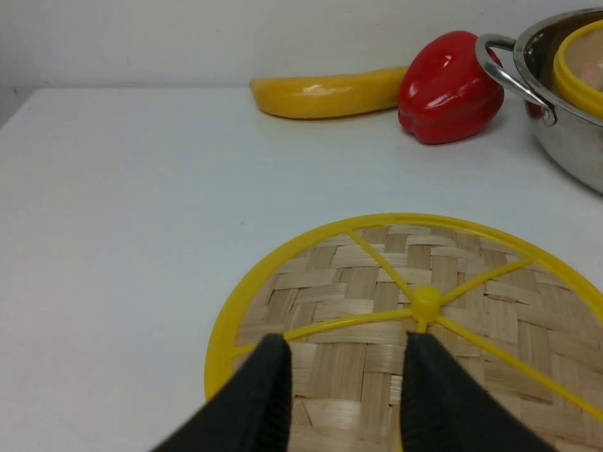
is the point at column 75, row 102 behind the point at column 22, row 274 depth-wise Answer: yes
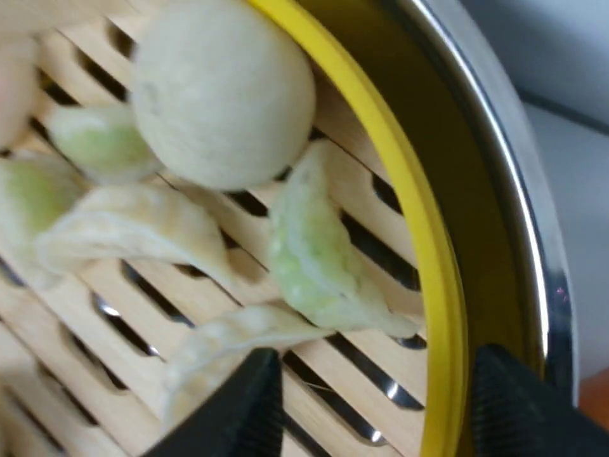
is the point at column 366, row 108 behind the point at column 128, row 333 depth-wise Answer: no
